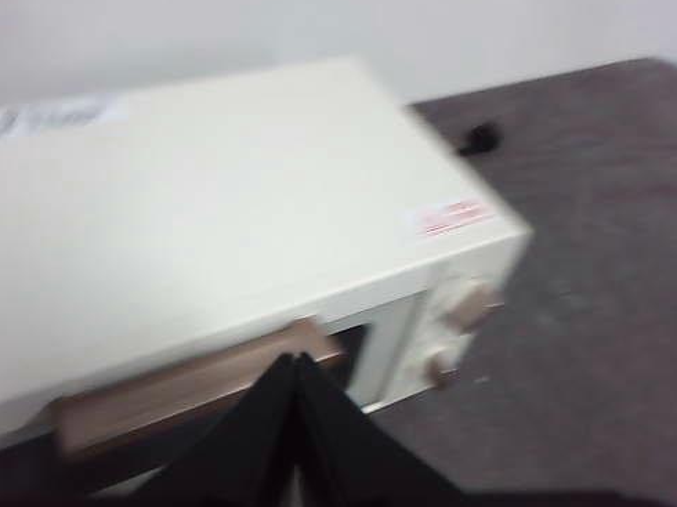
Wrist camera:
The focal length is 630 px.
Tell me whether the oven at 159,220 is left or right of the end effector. Left.
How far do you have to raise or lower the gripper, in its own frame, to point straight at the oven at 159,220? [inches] Down: 1.4 inches.
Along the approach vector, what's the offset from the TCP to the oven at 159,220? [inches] 8.8 inches.
